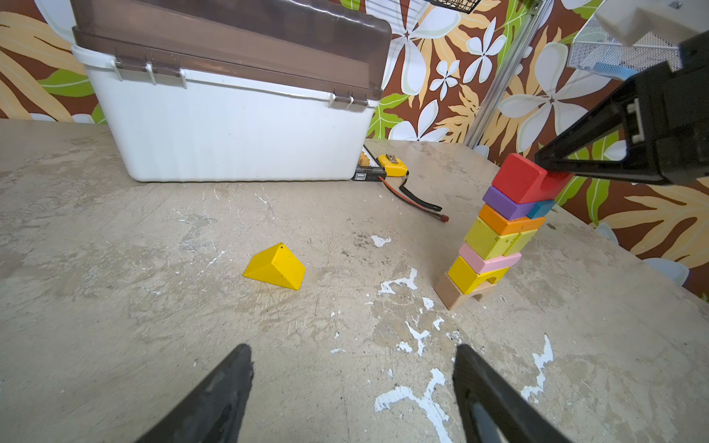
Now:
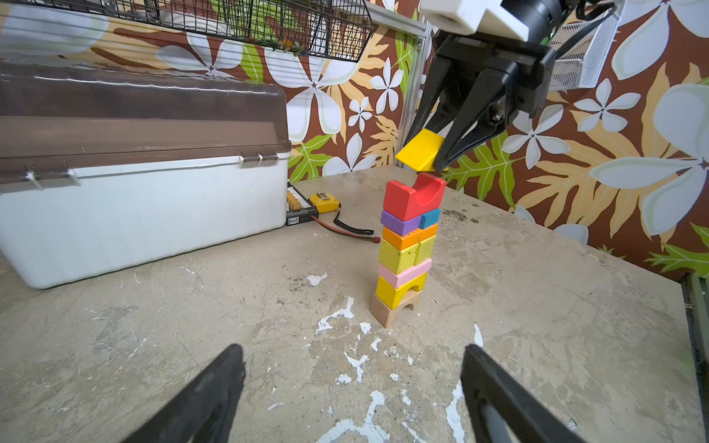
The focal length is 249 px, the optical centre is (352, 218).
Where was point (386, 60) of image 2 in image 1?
[491, 20]
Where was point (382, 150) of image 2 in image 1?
[455, 125]
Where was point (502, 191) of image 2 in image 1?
[587, 202]
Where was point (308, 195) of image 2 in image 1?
[376, 154]
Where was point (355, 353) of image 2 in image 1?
[417, 325]
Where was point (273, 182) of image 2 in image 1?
[354, 130]
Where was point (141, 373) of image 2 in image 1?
[219, 282]
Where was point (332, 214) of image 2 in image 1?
[398, 180]
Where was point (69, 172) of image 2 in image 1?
[180, 71]
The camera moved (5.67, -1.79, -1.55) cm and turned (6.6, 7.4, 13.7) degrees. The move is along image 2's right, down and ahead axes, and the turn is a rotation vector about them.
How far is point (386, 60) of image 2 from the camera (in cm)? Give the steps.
Match in image 1: (491, 20)
Lens distortion: small, but non-square pixels can throw off triangulation
Depth by eye ≈ 73.8 cm
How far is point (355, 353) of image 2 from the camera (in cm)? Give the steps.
Match in image 1: (417, 325)
Lens distortion: small, but non-square pixels can throw off triangulation
Depth by eye ≈ 26.8 cm
